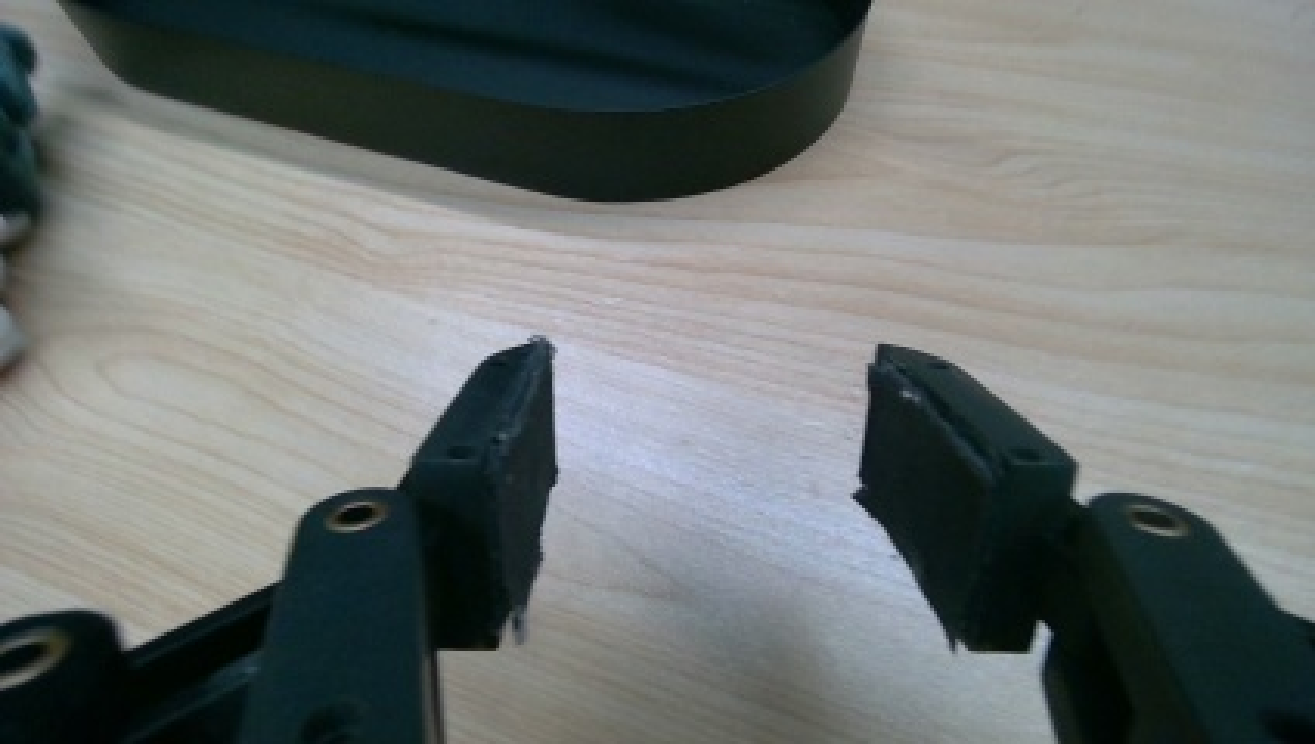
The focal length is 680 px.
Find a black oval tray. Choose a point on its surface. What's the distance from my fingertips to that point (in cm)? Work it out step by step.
Where the fingertips would meet: pixel (709, 411), depth ≈ 11.2 cm
Black oval tray: pixel (714, 69), depth ≈ 22.7 cm
Forward = object depth − fingertip depth = 22.7 − 11.2 = 11.5 cm
Right of the fingertips ≈ 1.1 cm
Down from the fingertips ≈ -10.8 cm
Straight-line distance = √(forward² + right² + down²) = √(11.5² + 1.1² + (-10.8)²) = 15.8 cm
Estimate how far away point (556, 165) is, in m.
0.186
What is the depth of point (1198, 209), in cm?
18.8
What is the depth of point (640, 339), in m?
0.166
